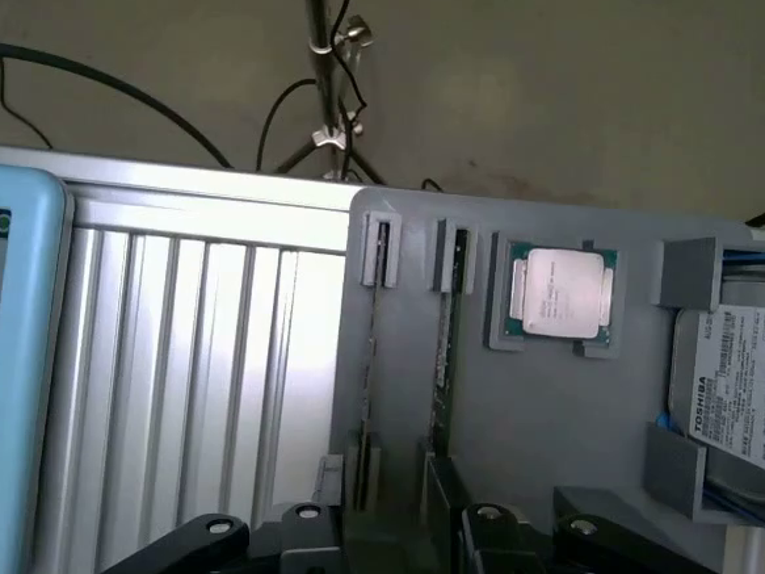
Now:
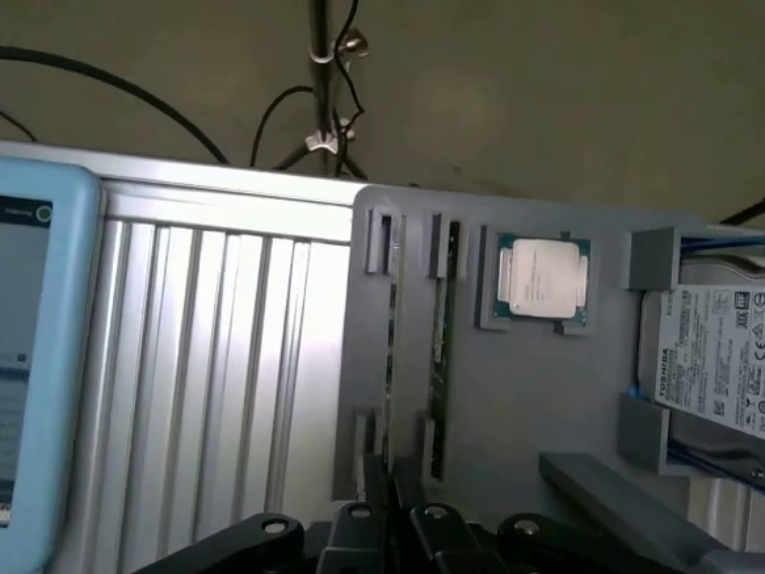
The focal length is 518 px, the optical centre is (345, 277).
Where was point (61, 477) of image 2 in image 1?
[22, 511]
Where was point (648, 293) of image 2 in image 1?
[683, 312]
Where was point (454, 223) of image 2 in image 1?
[461, 231]
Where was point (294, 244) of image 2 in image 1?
[280, 254]
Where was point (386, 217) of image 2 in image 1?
[384, 223]
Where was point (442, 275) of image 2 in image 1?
[447, 288]
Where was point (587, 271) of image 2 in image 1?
[612, 285]
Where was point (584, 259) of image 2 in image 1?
[609, 272]
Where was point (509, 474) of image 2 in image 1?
[521, 511]
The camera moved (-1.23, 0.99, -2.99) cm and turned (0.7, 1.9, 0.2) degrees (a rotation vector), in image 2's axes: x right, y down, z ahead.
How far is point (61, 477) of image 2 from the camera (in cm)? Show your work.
Match in image 1: (22, 511)
Lens distortion: small
Without the rotation = (22, 511) rotated by (-0.7, -1.9, -0.2) degrees = (-3, 525)
Shift in x = -3 − 61 = -64 px
Pixels from centre = -3 − 345 = -348 px
Depth = (focal length × move right − pixels from centre × move ahead) ÷ shift = (518 × (-1.23) − (-348) × (-2.99)) ÷ (-64) = (-637.14 − 1040.52) ÷ (-64) = -1677.66 ÷ (-64) = 26.2 cm
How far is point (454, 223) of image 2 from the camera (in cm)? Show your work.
Match in image 1: (461, 231)
Lens distortion: small
Without the rotation = (461, 231) rotated by (-0.7, -1.9, -0.2) degrees = (443, 237)
Shift in y = 237 − 223 = 14 px
Pixels from centre = 237 − 277 = -40 px
Depth = (focal length × move down − pixels from centre × move ahead) ÷ shift = (518 × 0.99 − (-40) × (-2.99)) ÷ 14 = (512.82 − 119.6) ÷ 14 = 393.22 ÷ 14 = 28.1 cm
